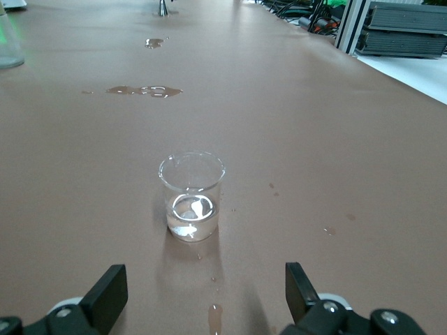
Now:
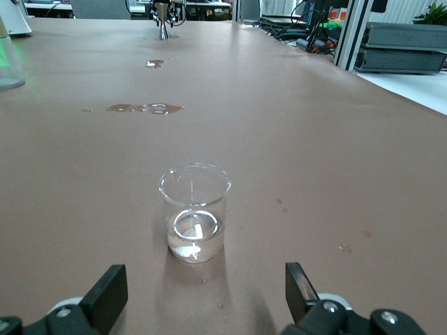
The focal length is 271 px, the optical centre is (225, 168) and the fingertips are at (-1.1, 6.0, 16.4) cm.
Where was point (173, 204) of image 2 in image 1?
[172, 189]
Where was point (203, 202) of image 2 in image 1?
[199, 187]
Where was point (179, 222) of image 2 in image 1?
[177, 204]
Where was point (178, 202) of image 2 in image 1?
[176, 188]
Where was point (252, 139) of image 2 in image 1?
[249, 125]
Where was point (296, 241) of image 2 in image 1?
[286, 224]
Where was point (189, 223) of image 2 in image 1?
[186, 205]
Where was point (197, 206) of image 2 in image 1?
[193, 192]
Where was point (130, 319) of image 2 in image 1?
[133, 290]
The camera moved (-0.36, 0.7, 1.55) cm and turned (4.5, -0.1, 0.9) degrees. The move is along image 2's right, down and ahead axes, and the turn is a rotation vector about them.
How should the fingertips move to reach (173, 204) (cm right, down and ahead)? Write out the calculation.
Same point in image 1: (172, 189)
Lens distortion: small
Corrected for the turn = (172, 189) rotated by (-4.5, 0.1, -0.9) degrees = (173, 211)
Disparity in y = 211 − 204 = 7 px, too small to triangulate
Depth ≈ 18.9 cm
Right of the camera = (x − centre x) × depth / focal length = (173 − 225) × 18.9 / 271 = -3.6 cm
Down from the camera = (y − centre y) × depth / focal length = (204 − 168) × 18.9 / 271 = 2.5 cm
Offset = (right, down, depth) − fingertips = (-3.6, 2.5, 18.9) − (-1.1, 6.0, 16.4) = (-2.5, -3.5, 2.5) cm
Would the fingertips close on that exact spot? no
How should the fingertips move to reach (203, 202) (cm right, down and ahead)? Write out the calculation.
Same point in image 1: (199, 187)
Lens distortion: small
Corrected for the turn = (199, 187) rotated by (-4.5, 0.1, -0.9) degrees = (200, 209)
Disparity in y = 209 − 202 = 7 px, too small to triangulate
Depth ≈ 21.9 cm
Right of the camera = (x − centre x) × depth / focal length = (203 − 225) × 21.9 / 271 = -1.8 cm
Down from the camera = (y − centre y) × depth / focal length = (202 − 168) × 21.9 / 271 = 2.7 cm
Offset = (right, down, depth) − fingertips = (-1.8, 2.7, 21.9) − (-1.1, 6.0, 16.4) = (-0.7, -3.3, 5.5) cm
Would the fingertips close on that exact spot? no
